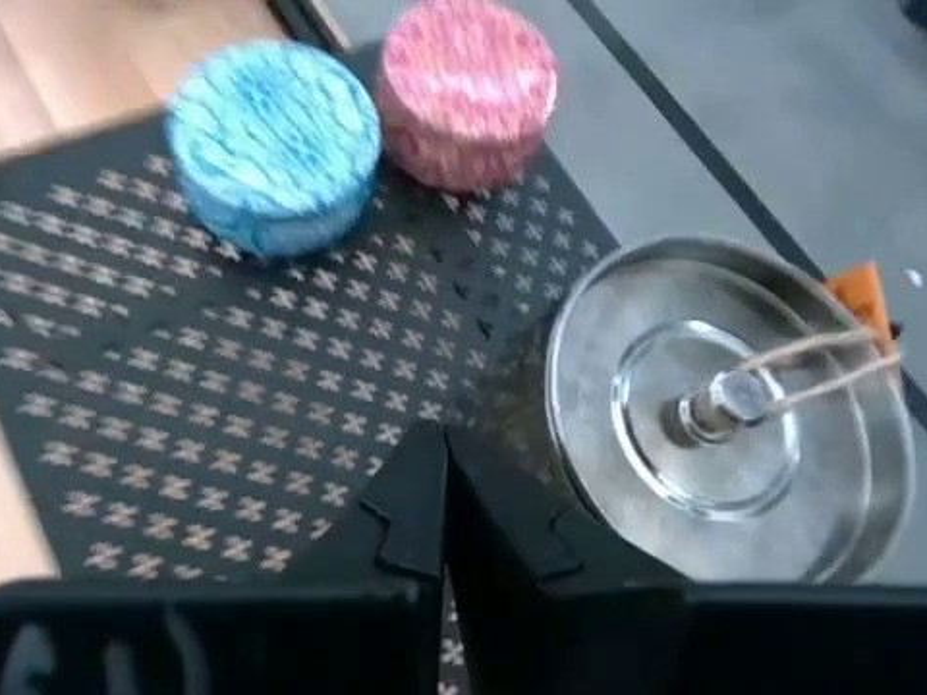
Q1. Is there more horizontal room between the light blue floral-patterned round holder @ <271, 116> and the left edge of the photo than between it and the right edge?
A1. no

Q2. If this photo were flipped vertically, which side would the light blue floral-patterned round holder @ <271, 116> be on, right or left?
A2. left

